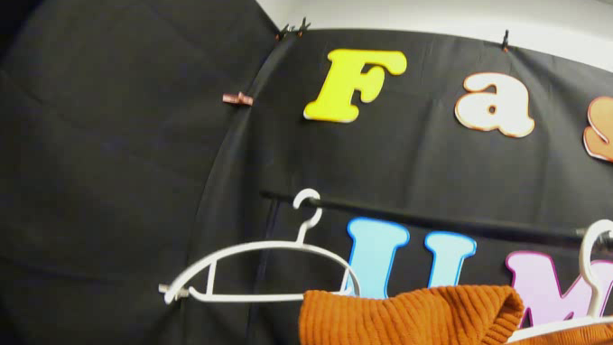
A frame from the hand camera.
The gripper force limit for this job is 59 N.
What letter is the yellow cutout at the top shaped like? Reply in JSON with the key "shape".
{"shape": "letter F"}
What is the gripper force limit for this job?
The gripper force limit is 59 N.
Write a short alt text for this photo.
White hangers and a ribbed orange garment hang in front of a black cloth decorated with colourful letters.
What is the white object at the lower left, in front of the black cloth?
It is an empty clothes hanger.
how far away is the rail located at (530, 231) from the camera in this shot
18.0 centimeters
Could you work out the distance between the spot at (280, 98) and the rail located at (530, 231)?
95.1 centimeters
